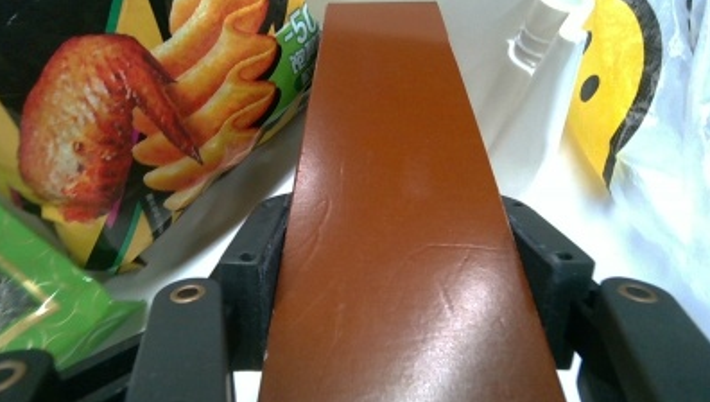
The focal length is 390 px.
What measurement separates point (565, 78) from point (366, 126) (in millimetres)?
81

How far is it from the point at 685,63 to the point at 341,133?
13.8 centimetres

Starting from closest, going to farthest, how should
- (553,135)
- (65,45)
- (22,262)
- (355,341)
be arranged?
(355,341), (65,45), (22,262), (553,135)

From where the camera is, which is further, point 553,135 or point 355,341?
point 553,135

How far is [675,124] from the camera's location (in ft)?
0.461

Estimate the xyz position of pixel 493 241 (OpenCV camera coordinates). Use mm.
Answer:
(27, 8, 76)

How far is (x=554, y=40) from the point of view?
0.128 m

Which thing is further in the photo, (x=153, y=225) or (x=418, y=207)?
(x=153, y=225)

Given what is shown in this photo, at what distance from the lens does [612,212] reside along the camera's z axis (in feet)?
0.597

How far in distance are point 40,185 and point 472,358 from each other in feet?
0.410

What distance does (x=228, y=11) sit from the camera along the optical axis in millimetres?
130

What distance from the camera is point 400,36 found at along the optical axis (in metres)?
0.147

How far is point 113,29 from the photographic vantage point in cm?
10.4

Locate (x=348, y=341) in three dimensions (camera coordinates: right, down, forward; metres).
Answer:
(-0.001, 0.022, 0.061)

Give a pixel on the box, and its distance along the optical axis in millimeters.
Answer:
(398,209), 79 millimeters

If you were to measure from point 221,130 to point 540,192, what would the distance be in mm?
146

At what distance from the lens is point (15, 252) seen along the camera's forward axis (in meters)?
0.120

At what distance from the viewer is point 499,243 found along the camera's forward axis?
0.076 m
